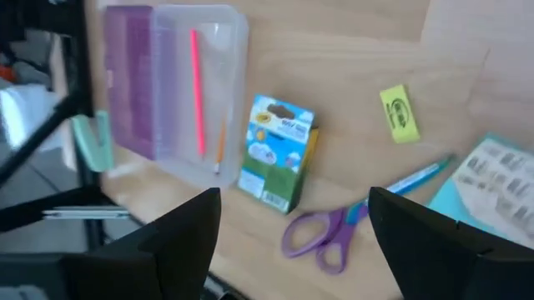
[request] Seen from the camera, which is farther off, the pink pencil near [197, 87] or the purple scissors near [342, 219]?
[a] the pink pencil [b] the purple scissors
[reply] a
[request] how long the yellow eraser near [394, 96] in real life
[a] 5 cm [b] 9 cm
[reply] a
